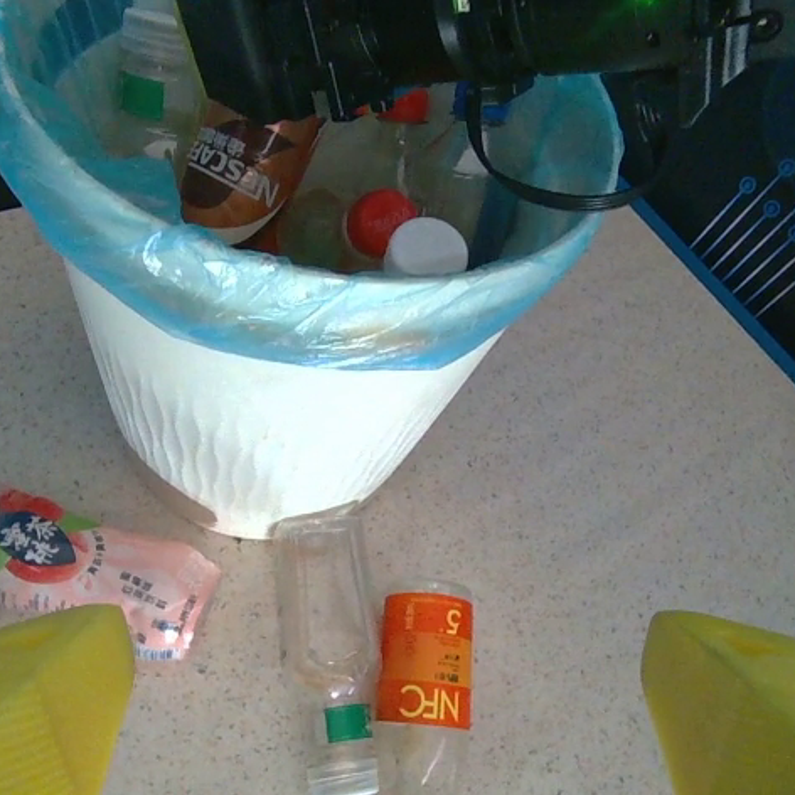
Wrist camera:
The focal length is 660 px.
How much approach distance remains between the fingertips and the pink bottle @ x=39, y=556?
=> 8 in in the pointing direction.
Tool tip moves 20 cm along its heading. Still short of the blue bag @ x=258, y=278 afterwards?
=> No.
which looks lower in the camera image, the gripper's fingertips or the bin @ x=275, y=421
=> In the camera image, the gripper's fingertips appear lower than the bin @ x=275, y=421.
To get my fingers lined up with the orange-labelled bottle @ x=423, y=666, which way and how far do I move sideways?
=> 1 in to the right.
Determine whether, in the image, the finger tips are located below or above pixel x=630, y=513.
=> The finger tips appear below pixel x=630, y=513 in the image.
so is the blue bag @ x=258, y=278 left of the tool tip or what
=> Yes.
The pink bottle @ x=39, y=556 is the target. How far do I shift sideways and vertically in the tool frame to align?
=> Move the gripper 8 in to the left and 7 in down.
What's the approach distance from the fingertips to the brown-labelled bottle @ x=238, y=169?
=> 10 in more.
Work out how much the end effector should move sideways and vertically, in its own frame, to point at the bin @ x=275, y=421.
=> The sideways and vertical offset from the gripper's axis to the bin @ x=275, y=421 is 2 in to the left and 3 in down.
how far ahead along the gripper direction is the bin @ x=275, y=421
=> 8 in or so.
